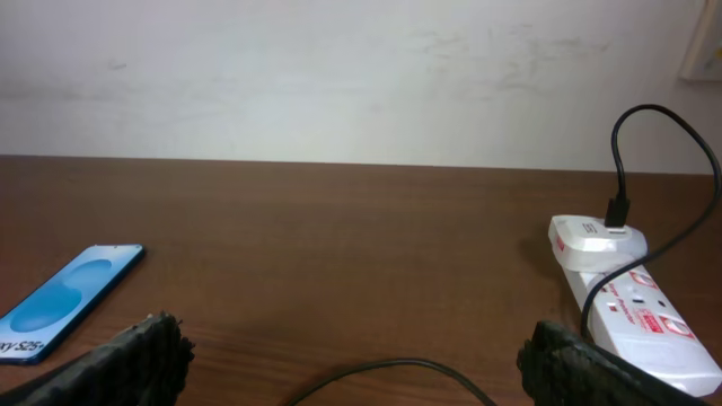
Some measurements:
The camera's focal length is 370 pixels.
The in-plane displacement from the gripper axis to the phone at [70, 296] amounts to 289 mm left and 165 mm down.
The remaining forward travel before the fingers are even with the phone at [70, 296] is 216 mm.
